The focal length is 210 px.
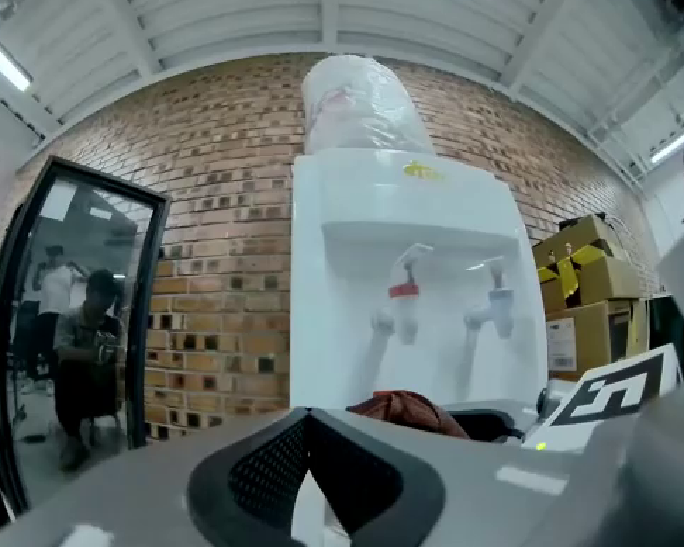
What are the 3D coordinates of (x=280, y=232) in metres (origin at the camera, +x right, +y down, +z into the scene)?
(-0.187, -0.131, 0.642)

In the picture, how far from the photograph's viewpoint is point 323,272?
18.6 centimetres

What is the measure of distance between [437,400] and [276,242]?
0.578m

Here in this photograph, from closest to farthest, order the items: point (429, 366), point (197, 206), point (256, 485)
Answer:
1. point (256, 485)
2. point (429, 366)
3. point (197, 206)

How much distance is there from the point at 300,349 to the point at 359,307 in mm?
74

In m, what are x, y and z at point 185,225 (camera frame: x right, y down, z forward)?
(-0.528, -0.183, 0.608)

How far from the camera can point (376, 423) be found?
8.2 centimetres

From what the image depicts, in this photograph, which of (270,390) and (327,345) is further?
(270,390)

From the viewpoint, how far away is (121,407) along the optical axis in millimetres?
264

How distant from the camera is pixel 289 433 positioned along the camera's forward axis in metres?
0.073

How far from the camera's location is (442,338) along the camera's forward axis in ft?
0.697

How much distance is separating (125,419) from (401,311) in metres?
0.619

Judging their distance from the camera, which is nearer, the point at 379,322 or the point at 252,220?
the point at 379,322

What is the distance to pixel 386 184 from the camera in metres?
0.220

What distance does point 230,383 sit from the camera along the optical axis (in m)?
0.480

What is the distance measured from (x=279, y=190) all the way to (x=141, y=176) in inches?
26.36

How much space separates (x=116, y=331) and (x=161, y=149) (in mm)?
884

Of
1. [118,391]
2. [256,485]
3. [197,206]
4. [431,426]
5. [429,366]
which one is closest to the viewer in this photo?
[256,485]

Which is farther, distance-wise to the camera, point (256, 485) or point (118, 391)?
point (118, 391)

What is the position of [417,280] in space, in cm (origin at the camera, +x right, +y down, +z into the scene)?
(8.1, 0.6, 22.8)

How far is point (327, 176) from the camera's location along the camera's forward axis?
0.215 meters

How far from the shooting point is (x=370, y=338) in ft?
0.655

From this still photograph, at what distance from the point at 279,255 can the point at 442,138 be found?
0.930 meters
